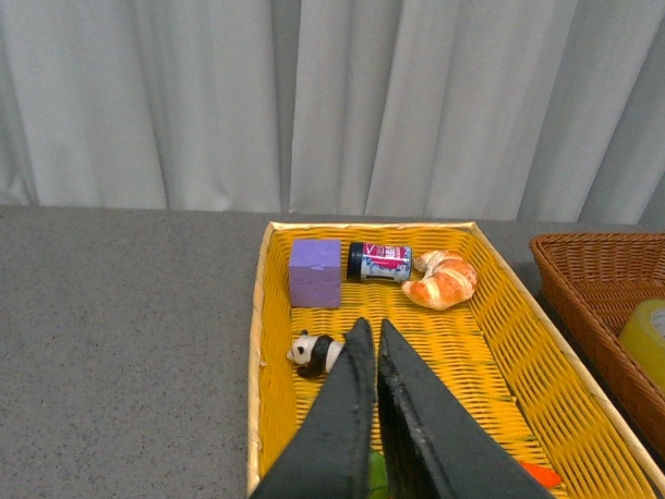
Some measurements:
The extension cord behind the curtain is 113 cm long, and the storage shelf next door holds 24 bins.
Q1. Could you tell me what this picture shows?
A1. A dark gripper reaches over a yellow tray holding a toy panda, a purple block, a small dark-capped bottle, a croissant and a few other items, on a grey speckled surface with a brown basket to the right and a pale curtain behind.

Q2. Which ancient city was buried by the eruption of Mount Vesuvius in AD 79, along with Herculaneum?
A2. Pompeii

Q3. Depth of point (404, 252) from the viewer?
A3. Point (404, 252) sits about 0.545 metres away.

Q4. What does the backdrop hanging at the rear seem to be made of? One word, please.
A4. Fabric

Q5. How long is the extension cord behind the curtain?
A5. 113 cm

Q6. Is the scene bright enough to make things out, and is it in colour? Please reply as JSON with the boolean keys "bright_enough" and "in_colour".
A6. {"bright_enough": true, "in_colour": true}

